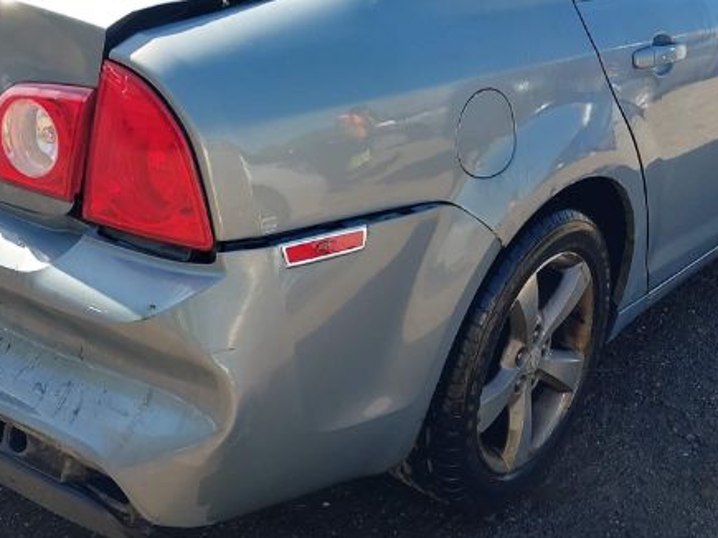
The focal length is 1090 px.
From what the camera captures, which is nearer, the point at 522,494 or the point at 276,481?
the point at 276,481

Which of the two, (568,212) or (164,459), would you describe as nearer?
(164,459)

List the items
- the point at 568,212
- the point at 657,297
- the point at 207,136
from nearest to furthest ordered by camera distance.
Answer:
the point at 207,136 < the point at 568,212 < the point at 657,297

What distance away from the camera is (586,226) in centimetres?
265

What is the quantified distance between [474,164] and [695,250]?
4.77 ft

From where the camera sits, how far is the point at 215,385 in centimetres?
187

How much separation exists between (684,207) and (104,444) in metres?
1.94

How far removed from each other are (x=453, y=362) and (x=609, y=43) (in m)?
0.87

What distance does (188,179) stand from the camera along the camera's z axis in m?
1.81

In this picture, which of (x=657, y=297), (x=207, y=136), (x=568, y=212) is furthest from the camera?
(x=657, y=297)

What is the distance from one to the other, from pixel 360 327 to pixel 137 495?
50 centimetres

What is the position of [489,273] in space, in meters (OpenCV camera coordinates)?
(0.28, 0.01, 2.38)

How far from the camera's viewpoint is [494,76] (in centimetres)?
224

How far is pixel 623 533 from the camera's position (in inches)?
109

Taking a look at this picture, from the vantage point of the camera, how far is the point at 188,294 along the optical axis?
1812mm

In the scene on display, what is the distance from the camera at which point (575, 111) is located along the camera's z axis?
8.13 feet

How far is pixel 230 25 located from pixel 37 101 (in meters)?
0.36

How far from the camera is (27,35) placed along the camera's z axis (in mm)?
1870

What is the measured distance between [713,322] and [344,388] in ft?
7.20

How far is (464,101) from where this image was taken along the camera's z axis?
217cm

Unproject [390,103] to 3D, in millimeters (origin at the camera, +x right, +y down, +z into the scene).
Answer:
(59, -312, 2028)

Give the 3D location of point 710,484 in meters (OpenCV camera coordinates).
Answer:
(0.93, 0.57, 2.99)

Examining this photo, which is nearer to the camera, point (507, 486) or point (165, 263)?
point (165, 263)
